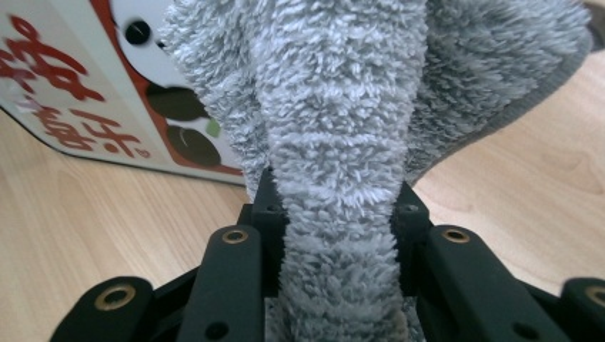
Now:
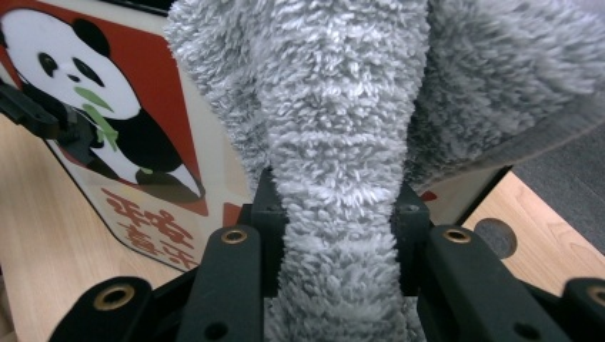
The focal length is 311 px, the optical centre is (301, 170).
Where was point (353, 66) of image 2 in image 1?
moved
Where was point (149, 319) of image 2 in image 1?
on the gripper
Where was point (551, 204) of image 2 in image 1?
out of view
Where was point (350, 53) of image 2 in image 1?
moved
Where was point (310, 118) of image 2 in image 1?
moved
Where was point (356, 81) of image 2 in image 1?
moved
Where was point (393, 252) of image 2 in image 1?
moved
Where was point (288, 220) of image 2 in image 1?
moved
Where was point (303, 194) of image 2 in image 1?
moved
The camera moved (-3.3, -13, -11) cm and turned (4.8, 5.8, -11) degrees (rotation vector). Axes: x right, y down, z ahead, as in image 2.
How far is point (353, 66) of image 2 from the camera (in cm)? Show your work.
Match in image 1: it moved, so can't triangulate
Depth by eye ≈ 6.7 cm
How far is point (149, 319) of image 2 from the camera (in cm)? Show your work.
Match in image 1: it moves with the camera, so can't triangulate
Depth by eye ≈ 5.7 cm
